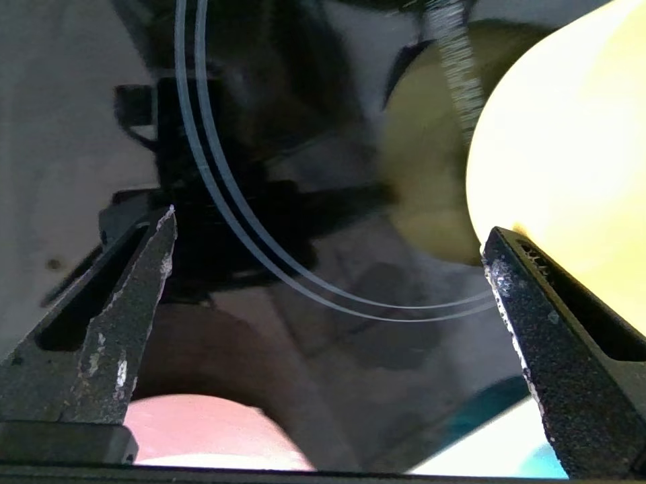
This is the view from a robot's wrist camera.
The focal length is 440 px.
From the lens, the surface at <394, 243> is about 165 mm away.
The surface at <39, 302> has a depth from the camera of 131 mm.
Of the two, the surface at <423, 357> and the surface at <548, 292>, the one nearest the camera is the surface at <548, 292>.
